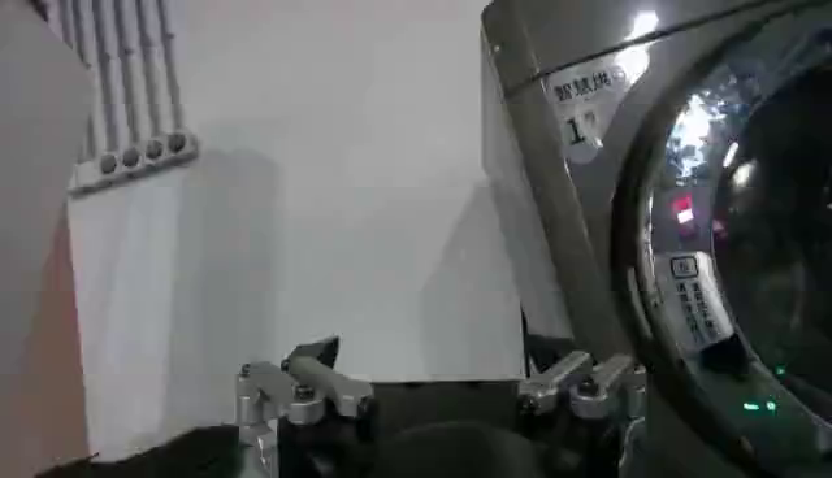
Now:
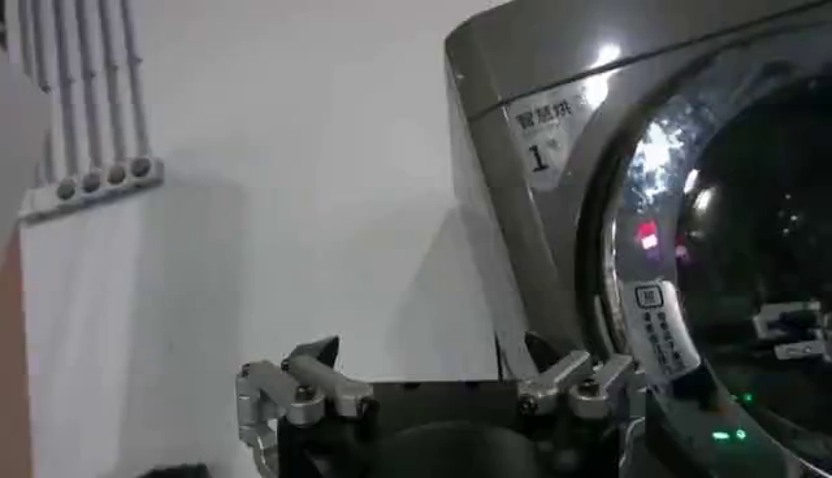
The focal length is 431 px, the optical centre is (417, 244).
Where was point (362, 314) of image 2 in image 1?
[390, 287]
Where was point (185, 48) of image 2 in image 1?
[216, 24]
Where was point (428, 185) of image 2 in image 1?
[456, 160]
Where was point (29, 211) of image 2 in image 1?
[74, 185]
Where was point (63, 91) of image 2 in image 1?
[101, 67]
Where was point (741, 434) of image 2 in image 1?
[772, 406]
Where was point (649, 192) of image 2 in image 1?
[688, 165]
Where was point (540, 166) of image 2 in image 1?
[577, 139]
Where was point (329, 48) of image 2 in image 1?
[358, 22]
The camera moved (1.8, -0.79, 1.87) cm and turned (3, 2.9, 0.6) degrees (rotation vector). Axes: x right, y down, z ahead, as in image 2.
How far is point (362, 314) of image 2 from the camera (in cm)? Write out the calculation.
Same point in image 1: (390, 287)
Lens distortion: small
With the camera's turn undone = (390, 287) rotated by (-3, -2.9, -0.6) degrees = (368, 311)
Parallax in x = 368 - 362 = 6 px, too small to triangulate
Depth by eye ≈ 133.0 cm
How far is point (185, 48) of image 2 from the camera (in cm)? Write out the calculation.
Same point in image 1: (216, 24)
Lens distortion: small
With the camera's turn undone = (216, 24) rotated by (-3, -2.9, -0.6) degrees = (192, 49)
Parallax in x = 192 - 185 = 7 px, too small to triangulate
Depth by eye ≈ 159.2 cm
